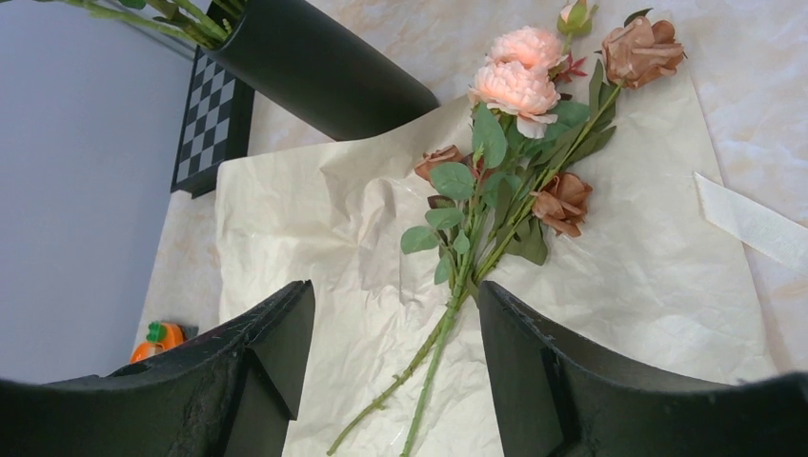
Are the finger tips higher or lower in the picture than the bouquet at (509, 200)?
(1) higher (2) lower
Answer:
2
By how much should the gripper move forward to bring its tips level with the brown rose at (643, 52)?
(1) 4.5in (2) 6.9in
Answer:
2
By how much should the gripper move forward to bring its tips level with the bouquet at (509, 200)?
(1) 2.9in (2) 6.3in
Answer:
2
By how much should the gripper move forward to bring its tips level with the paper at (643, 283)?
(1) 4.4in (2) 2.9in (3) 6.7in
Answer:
2
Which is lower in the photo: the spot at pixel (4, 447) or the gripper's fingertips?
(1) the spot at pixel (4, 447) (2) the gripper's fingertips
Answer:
1
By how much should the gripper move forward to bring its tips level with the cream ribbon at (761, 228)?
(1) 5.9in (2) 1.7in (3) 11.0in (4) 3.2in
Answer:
4
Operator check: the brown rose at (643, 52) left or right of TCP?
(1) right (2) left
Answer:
1
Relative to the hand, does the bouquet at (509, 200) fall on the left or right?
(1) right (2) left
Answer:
1
